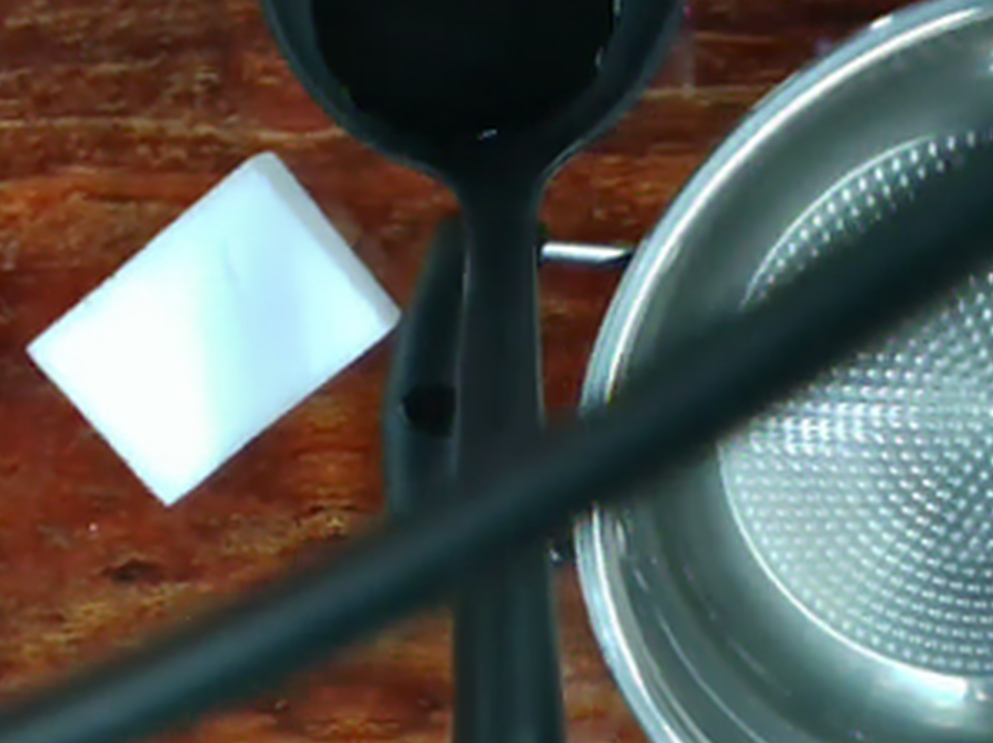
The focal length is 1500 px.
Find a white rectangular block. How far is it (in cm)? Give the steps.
Pixel: (238, 308)
Edges: (97, 427), (334, 233)
Span in pixels = sqrt((334 - 97)**2 + (427 - 233)**2) = 306 px
Physical span ~ 10.3 cm
Distance from the camera = focal length * physical span / span in pixels = 1500 * 10.3 / 306 = 50.5 cm
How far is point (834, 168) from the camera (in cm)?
47.7
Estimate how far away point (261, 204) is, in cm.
47.7
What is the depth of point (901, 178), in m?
0.482
